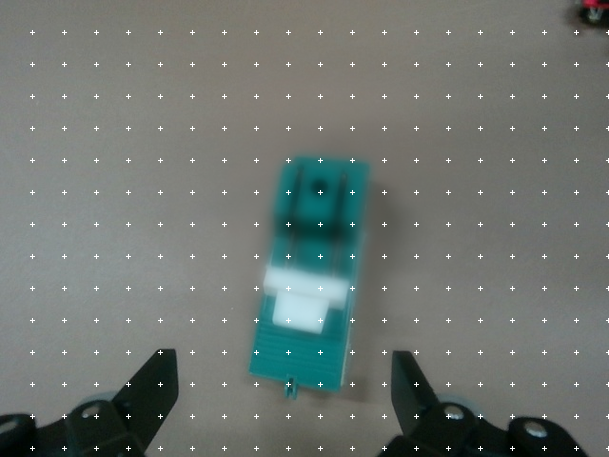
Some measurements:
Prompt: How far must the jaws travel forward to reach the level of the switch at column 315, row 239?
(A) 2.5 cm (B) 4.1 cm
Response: (A) 2.5 cm

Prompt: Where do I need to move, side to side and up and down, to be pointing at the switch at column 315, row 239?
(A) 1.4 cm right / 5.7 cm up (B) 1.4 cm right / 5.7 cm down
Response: (A) 1.4 cm right / 5.7 cm up

